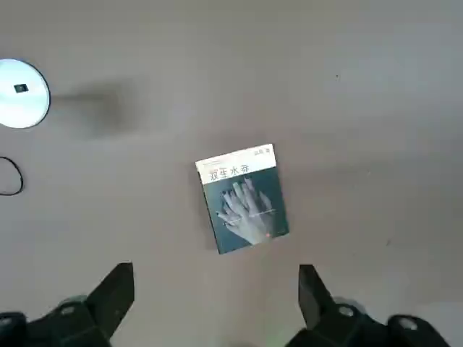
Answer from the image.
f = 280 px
| gap fingertips the book | 44.4 cm |
